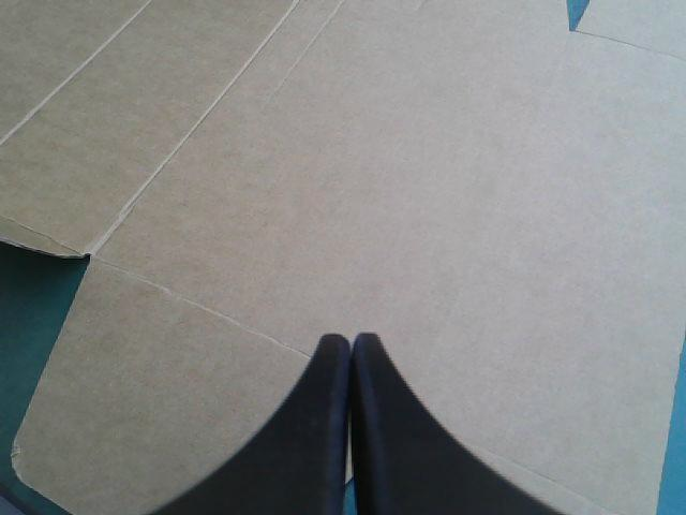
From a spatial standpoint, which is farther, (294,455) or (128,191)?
(128,191)

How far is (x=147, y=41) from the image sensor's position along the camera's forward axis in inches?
14.23

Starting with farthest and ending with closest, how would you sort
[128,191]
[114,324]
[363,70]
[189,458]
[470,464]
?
[363,70], [128,191], [114,324], [189,458], [470,464]

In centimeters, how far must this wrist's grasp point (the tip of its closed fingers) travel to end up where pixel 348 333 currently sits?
13.2

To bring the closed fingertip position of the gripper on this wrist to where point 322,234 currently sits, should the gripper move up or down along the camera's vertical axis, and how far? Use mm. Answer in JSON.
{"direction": "up", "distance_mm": 31}

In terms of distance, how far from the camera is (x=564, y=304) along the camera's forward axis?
26.1 centimetres

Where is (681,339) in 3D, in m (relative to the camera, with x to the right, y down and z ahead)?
(0.159, 0.050, 0.251)

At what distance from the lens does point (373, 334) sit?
0.831 feet

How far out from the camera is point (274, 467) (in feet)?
0.228

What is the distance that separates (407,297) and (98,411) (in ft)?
0.494

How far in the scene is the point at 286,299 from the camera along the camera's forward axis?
26.3cm

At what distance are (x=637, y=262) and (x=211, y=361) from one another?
21.7 centimetres

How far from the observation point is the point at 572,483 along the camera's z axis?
8.66 inches

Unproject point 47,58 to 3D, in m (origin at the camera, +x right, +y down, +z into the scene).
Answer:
(-0.195, -0.115, 0.354)

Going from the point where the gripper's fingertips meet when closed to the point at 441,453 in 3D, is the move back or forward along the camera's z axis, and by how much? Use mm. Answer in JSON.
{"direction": "back", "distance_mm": 49}

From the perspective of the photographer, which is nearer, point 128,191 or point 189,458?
point 189,458

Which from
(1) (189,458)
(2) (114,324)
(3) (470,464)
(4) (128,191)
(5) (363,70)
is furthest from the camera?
(5) (363,70)

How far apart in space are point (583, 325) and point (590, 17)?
0.229 meters

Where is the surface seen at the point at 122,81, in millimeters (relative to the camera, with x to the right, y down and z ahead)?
(-141, -97, 342)

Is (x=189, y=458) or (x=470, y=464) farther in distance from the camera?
(x=189, y=458)

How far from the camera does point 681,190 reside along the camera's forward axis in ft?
0.966

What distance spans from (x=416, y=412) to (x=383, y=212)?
0.681 ft

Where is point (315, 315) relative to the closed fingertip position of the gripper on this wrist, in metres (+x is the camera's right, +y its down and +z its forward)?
(-0.014, 0.008, 0.136)

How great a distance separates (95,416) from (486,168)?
0.234 metres

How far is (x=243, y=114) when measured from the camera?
1.072 feet

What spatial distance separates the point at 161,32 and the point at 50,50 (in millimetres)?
73

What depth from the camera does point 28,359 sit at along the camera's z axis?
24.9 cm
